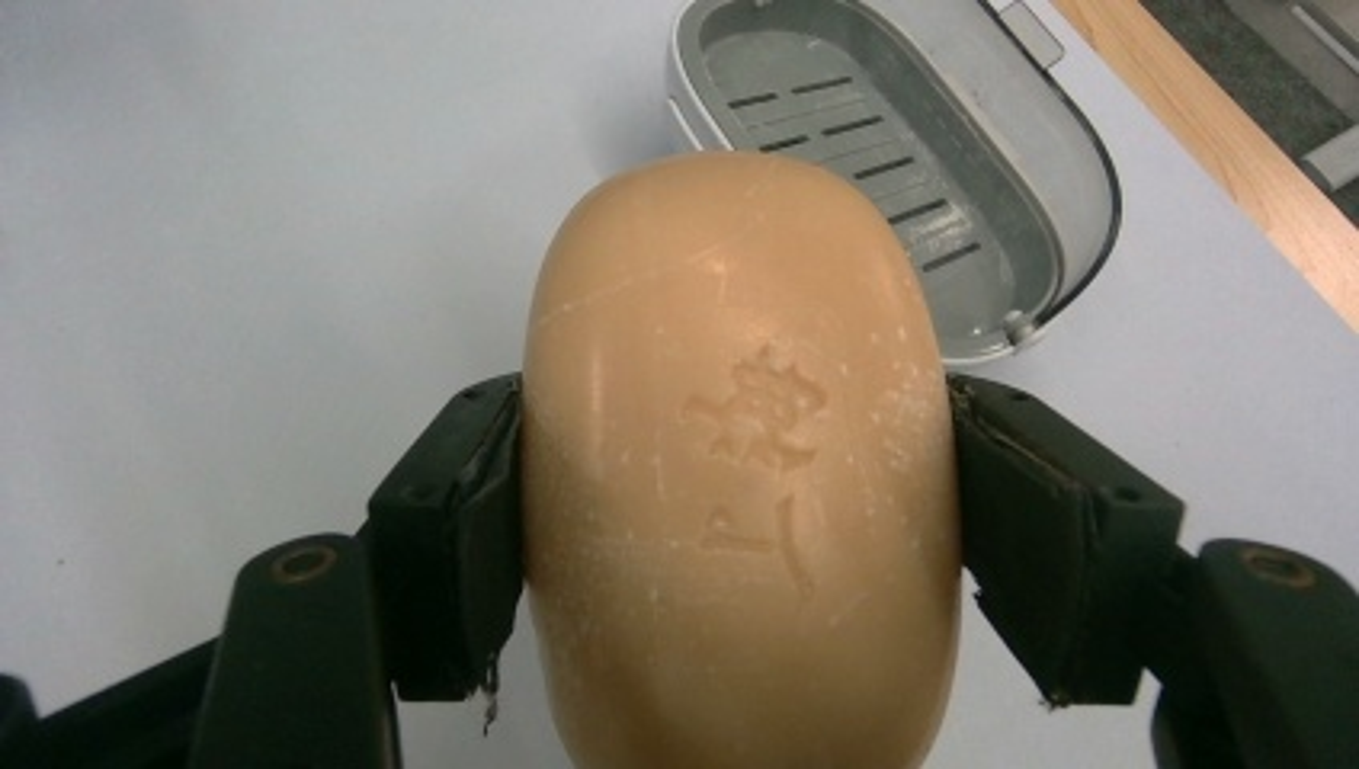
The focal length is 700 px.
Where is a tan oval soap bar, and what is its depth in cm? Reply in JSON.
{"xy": [738, 466], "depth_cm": 7.4}
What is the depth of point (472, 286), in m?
0.211
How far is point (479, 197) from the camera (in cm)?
22.0
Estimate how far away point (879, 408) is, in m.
0.079
